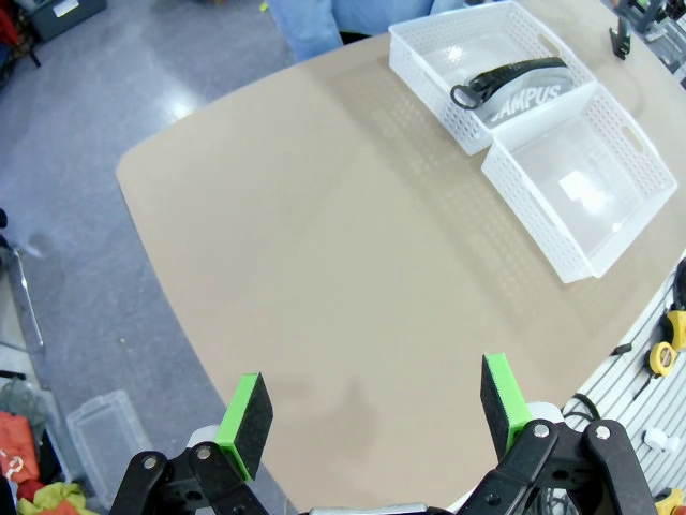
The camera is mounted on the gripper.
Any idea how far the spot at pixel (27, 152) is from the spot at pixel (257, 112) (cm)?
About 180.3cm, straight-line.
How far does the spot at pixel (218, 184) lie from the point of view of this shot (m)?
It's roughly 0.465m from the lens.
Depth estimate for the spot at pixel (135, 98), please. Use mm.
1567mm, roughly.
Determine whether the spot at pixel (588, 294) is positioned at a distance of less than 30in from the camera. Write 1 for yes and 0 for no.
1
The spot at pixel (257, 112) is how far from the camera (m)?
0.501m from the camera.
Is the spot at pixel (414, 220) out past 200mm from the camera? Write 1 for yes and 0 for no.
1
